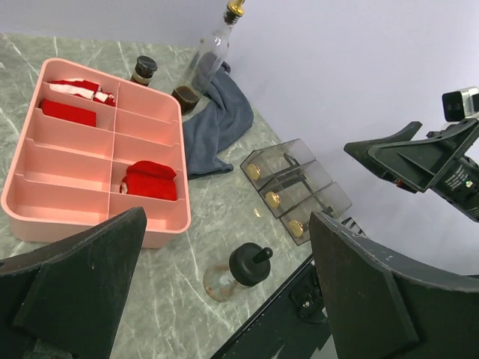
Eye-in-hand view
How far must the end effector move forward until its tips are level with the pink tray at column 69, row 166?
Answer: Roughly 21.7 centimeters.
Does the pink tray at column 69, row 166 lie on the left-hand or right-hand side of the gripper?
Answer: Left.
